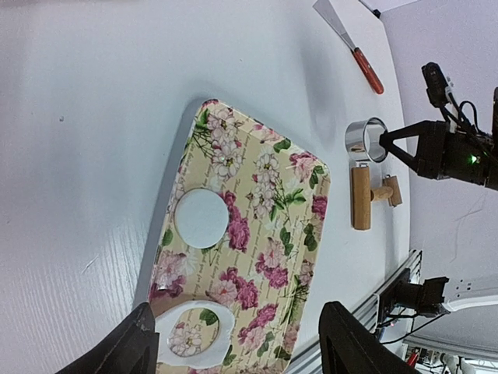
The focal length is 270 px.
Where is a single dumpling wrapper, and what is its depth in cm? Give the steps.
Position in the image: (201, 219)
Edge pixels: (188, 244), (213, 192)
Apparent size = √((213 − 188)² + (244 − 192)²) = 58 px
Real size ≈ 5.4 cm
Distance from the camera = focal length × real size ÷ apparent size = 270 × 5.4 ÷ 58 = 25.1 cm
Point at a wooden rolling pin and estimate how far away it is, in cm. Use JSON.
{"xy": [365, 195], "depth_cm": 40.4}
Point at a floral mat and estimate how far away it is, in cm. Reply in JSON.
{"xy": [268, 234], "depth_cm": 29.4}
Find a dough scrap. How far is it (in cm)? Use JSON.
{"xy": [191, 343], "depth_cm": 22.8}
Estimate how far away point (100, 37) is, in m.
0.187
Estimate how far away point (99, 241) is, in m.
0.188
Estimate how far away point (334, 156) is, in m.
0.392
